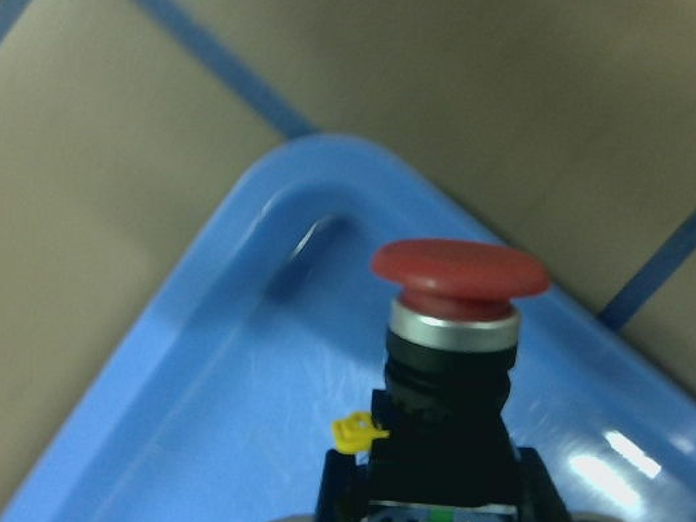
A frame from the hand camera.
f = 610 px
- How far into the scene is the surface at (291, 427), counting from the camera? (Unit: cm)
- 23.7 cm
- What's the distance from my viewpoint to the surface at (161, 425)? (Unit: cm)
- 23.8 cm
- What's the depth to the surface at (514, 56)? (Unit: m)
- 0.215 m
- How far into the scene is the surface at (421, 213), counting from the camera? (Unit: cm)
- 20.5 cm
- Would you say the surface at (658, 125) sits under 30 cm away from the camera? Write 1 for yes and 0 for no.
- 1
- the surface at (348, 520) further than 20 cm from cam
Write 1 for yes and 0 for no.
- 0
